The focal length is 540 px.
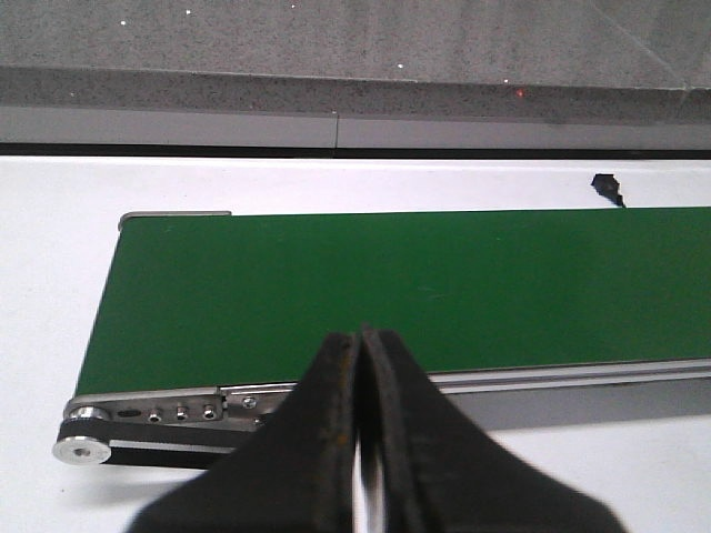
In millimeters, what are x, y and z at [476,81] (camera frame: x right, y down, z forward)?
(122, -163, 557)

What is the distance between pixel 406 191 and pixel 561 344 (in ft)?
0.87

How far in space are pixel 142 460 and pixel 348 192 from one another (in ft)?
1.08

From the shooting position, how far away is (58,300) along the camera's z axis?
42.5 cm

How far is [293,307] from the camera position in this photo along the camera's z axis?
0.35 meters

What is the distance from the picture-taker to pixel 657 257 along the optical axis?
0.42 m

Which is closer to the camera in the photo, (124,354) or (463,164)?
(124,354)

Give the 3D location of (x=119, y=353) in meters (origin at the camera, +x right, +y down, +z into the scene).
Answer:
(-0.136, 0.064, 0.315)

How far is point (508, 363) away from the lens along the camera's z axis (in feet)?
1.09

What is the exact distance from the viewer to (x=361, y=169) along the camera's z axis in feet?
1.95

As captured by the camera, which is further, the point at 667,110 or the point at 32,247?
the point at 667,110

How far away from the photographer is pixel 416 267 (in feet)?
1.28

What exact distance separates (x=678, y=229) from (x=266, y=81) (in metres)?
0.39

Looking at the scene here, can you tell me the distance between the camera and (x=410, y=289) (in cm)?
37.3

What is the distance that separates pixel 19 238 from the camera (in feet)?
1.54

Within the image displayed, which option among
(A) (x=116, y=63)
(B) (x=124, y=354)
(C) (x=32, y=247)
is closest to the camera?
(B) (x=124, y=354)

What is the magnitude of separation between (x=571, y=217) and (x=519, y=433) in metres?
0.18

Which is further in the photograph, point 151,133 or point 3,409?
point 151,133

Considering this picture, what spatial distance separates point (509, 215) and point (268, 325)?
0.717 feet

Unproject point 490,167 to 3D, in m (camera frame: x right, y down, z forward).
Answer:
(0.152, -0.085, 0.619)

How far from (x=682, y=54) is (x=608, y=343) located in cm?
48.5

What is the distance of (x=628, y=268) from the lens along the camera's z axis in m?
0.41

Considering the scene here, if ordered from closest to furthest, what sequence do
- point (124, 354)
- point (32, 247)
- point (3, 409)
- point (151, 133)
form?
point (124, 354)
point (3, 409)
point (32, 247)
point (151, 133)
